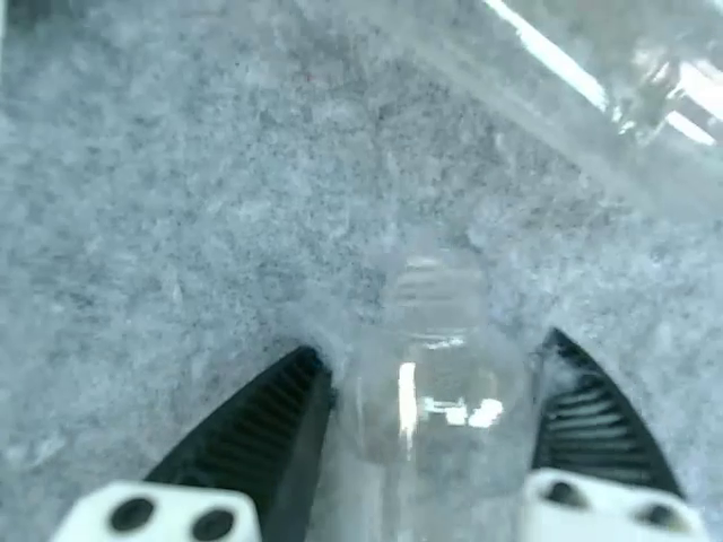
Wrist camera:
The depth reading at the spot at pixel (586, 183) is 0.116m.
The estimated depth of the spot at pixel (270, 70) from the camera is 0.102m.
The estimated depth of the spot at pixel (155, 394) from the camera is 0.120m.
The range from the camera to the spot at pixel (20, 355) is 0.114m.
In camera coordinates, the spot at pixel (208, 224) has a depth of 0.110m.
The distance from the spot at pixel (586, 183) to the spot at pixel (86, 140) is 0.107m.
